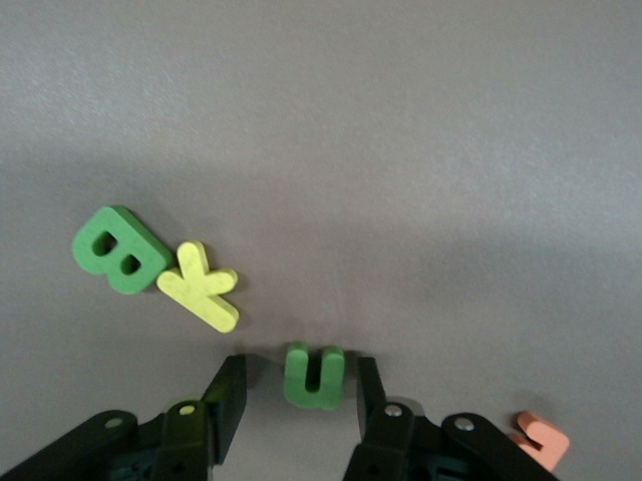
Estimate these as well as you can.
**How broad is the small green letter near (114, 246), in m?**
It measures about 0.032 m.

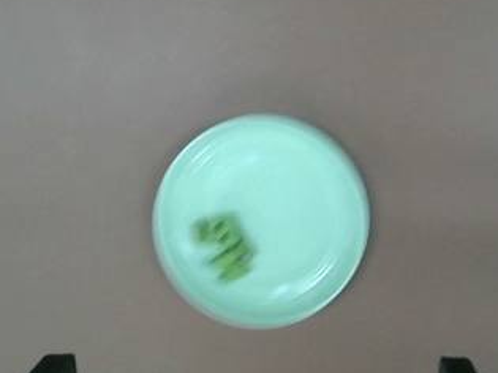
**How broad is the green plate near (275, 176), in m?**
It measures about 0.202 m.

